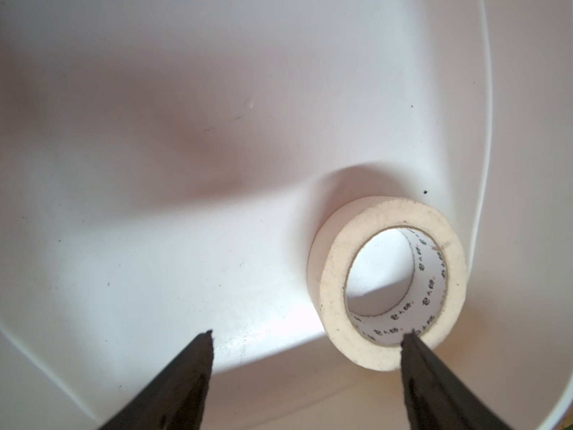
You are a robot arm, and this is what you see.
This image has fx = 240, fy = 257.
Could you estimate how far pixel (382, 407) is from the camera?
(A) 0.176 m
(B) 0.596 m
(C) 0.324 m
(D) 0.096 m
A
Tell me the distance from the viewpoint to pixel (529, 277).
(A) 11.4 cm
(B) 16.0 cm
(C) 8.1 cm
B
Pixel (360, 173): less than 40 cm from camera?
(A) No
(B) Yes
B
